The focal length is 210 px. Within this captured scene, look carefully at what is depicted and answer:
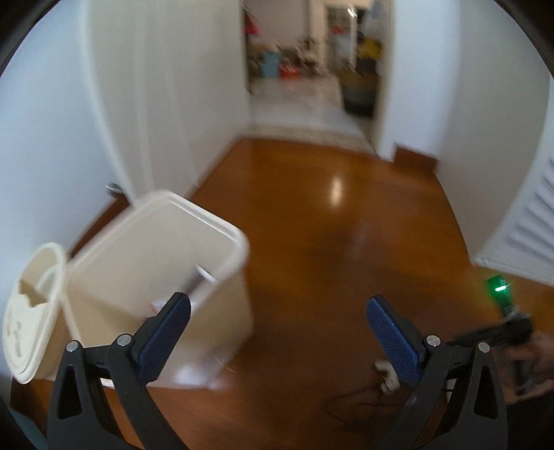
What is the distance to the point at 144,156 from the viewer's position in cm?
44.6

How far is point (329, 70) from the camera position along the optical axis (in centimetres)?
314.1

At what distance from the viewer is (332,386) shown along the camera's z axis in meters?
0.308

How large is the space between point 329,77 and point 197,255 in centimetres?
430.1

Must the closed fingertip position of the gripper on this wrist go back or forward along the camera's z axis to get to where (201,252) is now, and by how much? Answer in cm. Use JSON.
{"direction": "forward", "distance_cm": 18.4}

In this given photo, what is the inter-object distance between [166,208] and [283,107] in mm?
1540

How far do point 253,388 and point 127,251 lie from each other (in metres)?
0.316

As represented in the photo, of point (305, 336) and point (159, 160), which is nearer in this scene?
point (305, 336)

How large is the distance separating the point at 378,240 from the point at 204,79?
0.808 m

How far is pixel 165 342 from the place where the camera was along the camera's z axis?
0.075 metres

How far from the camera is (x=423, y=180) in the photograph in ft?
2.575

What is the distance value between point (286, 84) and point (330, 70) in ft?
4.936

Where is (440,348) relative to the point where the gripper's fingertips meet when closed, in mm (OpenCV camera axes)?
(64, 10, -75)

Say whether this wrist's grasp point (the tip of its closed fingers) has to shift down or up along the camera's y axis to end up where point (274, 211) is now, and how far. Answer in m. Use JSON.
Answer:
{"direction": "up", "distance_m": 0.098}

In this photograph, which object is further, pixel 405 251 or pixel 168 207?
pixel 405 251

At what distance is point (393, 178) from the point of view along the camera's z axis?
778 millimetres

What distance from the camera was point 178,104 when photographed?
521mm

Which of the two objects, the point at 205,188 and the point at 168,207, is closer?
the point at 168,207

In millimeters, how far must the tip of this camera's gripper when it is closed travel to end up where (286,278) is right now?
350

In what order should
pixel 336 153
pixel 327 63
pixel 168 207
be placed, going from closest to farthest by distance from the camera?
pixel 168 207
pixel 336 153
pixel 327 63

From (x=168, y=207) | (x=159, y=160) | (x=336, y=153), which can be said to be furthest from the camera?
(x=336, y=153)

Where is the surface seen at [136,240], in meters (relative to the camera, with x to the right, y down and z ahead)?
(-0.215, 0.011, 0.278)

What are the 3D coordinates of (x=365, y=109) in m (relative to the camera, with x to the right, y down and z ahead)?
(0.637, -0.891, 1.260)

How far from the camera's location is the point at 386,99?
0.684 meters

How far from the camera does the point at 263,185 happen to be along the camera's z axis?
721 millimetres

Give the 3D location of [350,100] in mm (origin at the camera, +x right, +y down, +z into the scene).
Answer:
(532, -951, 1264)

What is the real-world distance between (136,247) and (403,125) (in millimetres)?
1005
